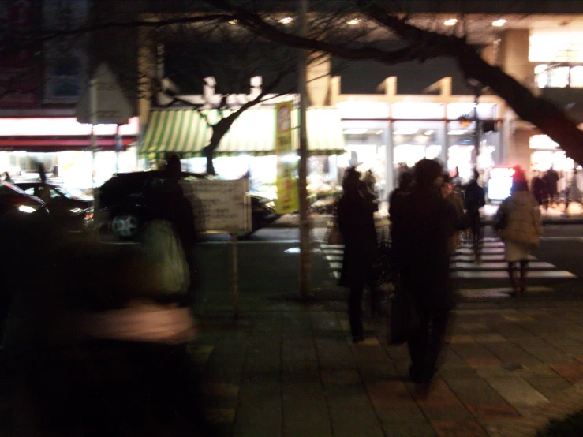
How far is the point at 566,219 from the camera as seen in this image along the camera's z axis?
22.2 metres

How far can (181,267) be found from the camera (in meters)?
5.69

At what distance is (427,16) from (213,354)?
6086mm

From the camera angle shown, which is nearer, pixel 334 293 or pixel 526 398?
pixel 526 398

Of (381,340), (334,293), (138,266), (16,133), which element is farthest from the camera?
(16,133)

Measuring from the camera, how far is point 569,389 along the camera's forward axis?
5.63m

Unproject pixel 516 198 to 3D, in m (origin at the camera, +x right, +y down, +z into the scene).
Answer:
(3.29, -0.29, 9.83)

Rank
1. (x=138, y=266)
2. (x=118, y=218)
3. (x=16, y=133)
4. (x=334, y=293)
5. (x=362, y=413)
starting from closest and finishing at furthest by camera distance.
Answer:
(x=138, y=266) → (x=362, y=413) → (x=334, y=293) → (x=118, y=218) → (x=16, y=133)

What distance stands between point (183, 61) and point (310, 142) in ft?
17.6

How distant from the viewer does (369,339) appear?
7754mm

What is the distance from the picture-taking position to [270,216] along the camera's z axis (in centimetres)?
1811

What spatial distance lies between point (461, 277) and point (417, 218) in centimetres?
689

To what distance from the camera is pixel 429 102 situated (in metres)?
27.0

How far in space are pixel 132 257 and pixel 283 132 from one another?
5.53 metres

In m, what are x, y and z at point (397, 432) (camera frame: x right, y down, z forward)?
(0.80, 1.63, 5.10)

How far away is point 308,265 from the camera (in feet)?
32.1

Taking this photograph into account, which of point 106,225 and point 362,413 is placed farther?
point 106,225

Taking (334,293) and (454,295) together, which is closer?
(454,295)

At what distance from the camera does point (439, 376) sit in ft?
20.9

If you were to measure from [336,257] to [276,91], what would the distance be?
490 inches

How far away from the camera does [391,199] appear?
28.1 ft

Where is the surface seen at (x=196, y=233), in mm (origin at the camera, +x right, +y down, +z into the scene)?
(-1051, 171, 7461)

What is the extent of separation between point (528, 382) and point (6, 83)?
10297 millimetres
